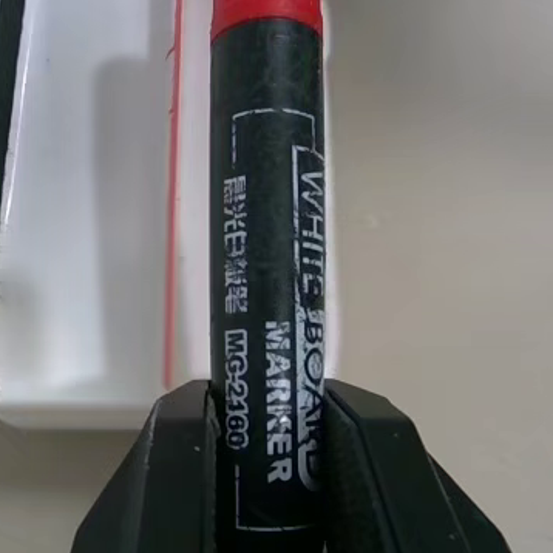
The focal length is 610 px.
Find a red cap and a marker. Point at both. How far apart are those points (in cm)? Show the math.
Red cap: at (305, 8), depth ~ 9.4 cm
Marker: at (266, 34), depth ~ 9.0 cm
Difference across the image ~ 0.9 cm
Depth difference = 9.4 - 9.0 = 0.4 cm
Straight-line distance = sqrt(difference across the image**2 + depth difference**2) = sqrt(0.9**2 + 0.4**2) = 1.0 cm
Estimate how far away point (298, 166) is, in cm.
8.9
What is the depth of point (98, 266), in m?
0.182
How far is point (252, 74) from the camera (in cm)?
8.9
